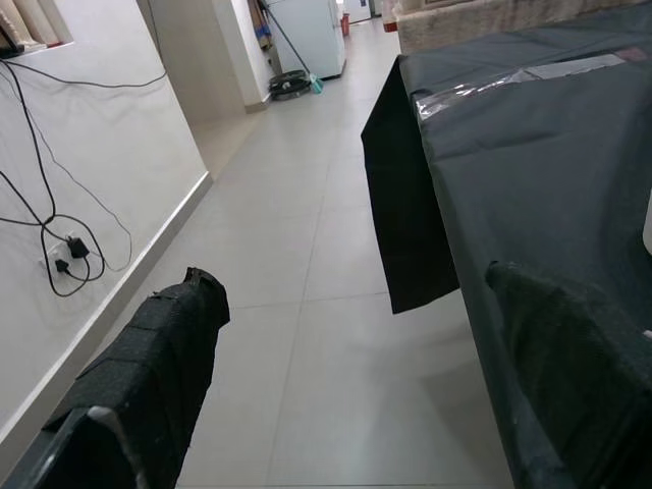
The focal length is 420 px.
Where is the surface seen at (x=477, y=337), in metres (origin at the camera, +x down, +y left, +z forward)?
(0.037, -0.057, 0.168)

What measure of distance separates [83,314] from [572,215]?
1405 millimetres

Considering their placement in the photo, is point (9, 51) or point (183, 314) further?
point (9, 51)

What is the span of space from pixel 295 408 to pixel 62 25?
1.366 m

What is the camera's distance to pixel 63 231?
1.226m

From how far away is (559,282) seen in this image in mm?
81

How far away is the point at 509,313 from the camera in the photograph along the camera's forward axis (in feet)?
0.311

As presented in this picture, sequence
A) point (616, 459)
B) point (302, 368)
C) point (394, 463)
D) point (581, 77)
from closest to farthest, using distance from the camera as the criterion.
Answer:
point (616, 459) → point (581, 77) → point (394, 463) → point (302, 368)

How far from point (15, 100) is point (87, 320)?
0.654 m

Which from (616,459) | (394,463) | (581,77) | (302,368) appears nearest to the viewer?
(616,459)

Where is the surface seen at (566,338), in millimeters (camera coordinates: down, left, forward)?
(17, -41, 74)

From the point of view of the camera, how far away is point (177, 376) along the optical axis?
7.6cm

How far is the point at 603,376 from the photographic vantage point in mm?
65

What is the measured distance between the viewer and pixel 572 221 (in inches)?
7.59

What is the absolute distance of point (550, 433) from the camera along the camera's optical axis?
0.080 metres

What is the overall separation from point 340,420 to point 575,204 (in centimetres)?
80.9

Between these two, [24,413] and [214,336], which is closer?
[214,336]

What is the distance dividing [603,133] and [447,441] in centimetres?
72.8

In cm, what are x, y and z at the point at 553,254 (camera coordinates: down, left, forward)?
(0.4, -9.4, 17.9)

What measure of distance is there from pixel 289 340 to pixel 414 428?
1.338 ft

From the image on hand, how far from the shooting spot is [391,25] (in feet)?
2.941

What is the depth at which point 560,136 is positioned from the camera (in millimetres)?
262

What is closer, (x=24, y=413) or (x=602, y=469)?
(x=602, y=469)
